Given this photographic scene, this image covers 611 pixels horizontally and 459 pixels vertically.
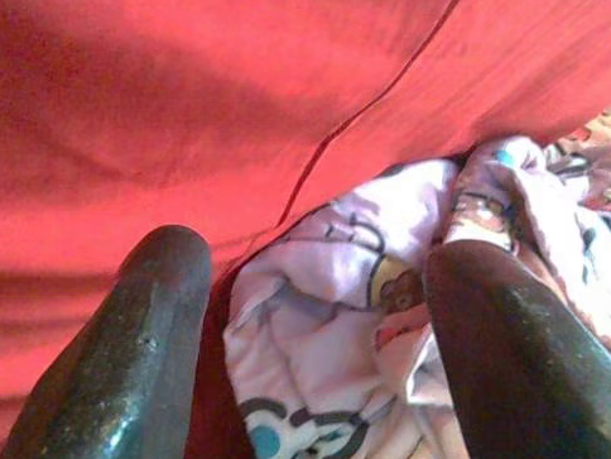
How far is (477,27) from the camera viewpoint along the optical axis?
7.53 inches

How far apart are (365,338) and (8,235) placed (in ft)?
0.887

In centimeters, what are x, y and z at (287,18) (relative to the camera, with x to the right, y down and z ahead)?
(-0.5, -5.2, 12.5)

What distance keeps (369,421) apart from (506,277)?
12.27 inches

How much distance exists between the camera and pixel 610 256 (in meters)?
0.425

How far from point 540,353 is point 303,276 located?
0.302 m

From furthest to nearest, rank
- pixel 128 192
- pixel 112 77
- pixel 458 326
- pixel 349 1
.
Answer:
pixel 128 192
pixel 349 1
pixel 112 77
pixel 458 326

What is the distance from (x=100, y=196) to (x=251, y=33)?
65 millimetres

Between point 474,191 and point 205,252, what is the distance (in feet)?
1.220

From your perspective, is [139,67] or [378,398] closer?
[139,67]

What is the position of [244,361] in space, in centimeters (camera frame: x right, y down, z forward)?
(-4.5, 9.4, 36.5)

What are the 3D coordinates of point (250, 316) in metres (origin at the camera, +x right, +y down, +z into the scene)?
(-0.041, 0.064, 0.375)

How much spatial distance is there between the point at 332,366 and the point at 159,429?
306 millimetres

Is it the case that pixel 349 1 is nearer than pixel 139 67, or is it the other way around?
pixel 139 67

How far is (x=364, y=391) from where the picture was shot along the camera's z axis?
0.359 meters

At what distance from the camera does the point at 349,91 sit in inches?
6.95

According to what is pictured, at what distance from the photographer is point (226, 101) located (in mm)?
142

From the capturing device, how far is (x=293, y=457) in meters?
0.364

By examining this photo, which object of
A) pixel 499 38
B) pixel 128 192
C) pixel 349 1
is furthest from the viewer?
pixel 499 38

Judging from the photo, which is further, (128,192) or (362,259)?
(362,259)

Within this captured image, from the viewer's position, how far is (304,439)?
35.7 centimetres

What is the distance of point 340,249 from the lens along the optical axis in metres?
0.367

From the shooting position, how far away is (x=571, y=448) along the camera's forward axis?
0.060 meters
